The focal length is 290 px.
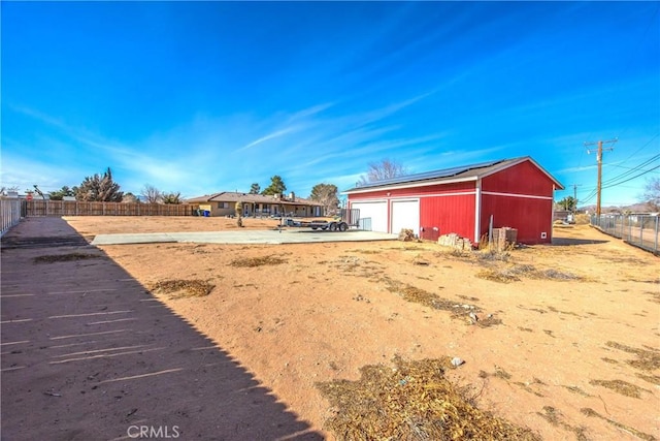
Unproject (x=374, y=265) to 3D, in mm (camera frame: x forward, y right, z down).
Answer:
(8758, 1355, 1370)

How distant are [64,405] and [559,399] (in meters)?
4.34

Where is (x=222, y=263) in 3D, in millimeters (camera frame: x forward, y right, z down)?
(8617, -3203, 1287)

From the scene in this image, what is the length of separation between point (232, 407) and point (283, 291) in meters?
3.48

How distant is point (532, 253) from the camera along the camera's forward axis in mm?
12508

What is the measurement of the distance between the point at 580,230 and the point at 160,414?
34974 millimetres

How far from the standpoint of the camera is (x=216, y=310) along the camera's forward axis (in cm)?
482

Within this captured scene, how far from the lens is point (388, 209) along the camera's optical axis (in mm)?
19797

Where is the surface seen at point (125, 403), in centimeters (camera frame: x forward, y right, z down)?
(246, -174, 155)

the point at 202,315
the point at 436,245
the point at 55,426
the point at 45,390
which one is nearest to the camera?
the point at 55,426

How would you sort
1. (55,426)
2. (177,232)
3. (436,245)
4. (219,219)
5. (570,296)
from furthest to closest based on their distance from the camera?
(219,219), (177,232), (436,245), (570,296), (55,426)

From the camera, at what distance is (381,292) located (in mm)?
5980

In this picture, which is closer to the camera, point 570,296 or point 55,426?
point 55,426

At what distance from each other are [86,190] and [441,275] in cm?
6016

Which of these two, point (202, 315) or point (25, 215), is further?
point (25, 215)

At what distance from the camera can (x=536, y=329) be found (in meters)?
4.27

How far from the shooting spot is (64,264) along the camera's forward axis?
7.80 metres

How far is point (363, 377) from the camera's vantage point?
3.00 meters

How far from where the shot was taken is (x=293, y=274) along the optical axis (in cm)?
747

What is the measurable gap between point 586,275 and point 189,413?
10.1m

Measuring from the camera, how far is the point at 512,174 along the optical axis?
1520 cm

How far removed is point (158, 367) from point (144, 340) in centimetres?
80
